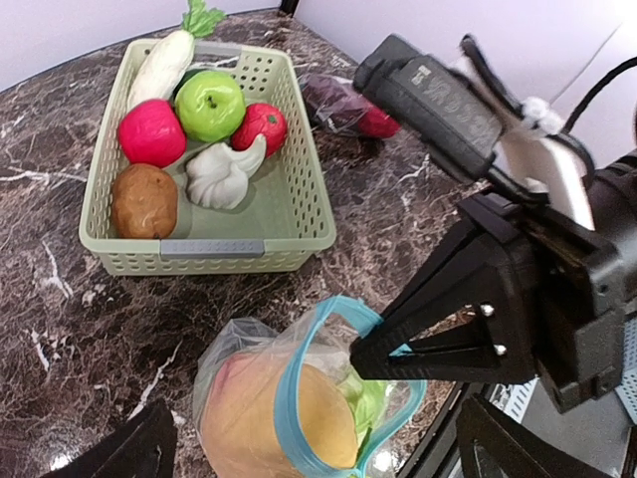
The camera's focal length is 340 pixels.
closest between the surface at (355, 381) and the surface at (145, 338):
the surface at (355, 381)
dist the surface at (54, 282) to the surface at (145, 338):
11 cm
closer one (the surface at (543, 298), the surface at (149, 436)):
the surface at (149, 436)
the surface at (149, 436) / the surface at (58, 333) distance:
26 cm
